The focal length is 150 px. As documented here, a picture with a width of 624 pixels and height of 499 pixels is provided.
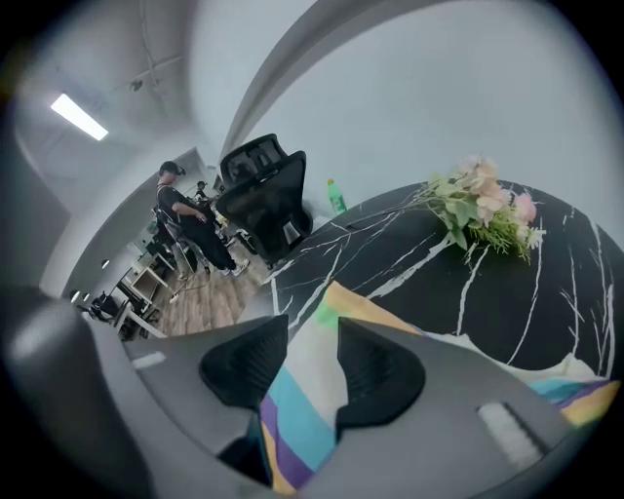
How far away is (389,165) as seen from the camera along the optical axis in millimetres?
638

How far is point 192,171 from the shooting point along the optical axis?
9.700 feet

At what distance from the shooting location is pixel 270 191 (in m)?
0.689

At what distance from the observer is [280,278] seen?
26.6 cm

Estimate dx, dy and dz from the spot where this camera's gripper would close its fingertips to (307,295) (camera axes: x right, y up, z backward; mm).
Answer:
(-5, -23, -106)

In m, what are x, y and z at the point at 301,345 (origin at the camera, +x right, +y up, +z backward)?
(-0.016, -0.117, -0.151)

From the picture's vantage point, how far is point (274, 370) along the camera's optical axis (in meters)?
0.073

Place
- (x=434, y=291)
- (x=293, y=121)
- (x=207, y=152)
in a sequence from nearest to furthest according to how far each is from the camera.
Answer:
1. (x=434, y=291)
2. (x=293, y=121)
3. (x=207, y=152)

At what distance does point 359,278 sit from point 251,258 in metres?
1.995

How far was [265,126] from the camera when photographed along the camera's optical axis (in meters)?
1.047

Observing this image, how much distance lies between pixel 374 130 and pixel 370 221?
23.47 inches

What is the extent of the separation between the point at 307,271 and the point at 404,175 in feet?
2.293

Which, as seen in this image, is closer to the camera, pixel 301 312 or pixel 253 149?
pixel 301 312

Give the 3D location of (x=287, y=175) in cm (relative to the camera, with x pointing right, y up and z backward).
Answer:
(-14.4, 35.3, -69.8)

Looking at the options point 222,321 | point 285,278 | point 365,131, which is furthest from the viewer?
point 222,321

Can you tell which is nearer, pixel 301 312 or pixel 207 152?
pixel 301 312

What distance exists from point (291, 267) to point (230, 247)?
2817 mm

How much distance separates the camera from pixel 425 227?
8.45 inches

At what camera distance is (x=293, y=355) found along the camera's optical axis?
0.145 m

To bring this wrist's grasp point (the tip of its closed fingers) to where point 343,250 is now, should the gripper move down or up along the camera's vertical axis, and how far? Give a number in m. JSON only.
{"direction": "up", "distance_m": 0.043}

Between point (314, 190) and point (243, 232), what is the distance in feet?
2.206

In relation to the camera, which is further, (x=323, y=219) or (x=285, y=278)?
(x=323, y=219)

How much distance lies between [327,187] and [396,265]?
1.003 m

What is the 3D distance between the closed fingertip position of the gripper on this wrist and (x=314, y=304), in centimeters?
9.4

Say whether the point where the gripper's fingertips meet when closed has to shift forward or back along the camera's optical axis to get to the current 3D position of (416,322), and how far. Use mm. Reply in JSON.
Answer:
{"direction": "forward", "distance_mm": 20}

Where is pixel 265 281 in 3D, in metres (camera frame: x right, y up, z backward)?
(-0.098, -0.071, -0.276)

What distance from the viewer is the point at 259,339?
70 mm
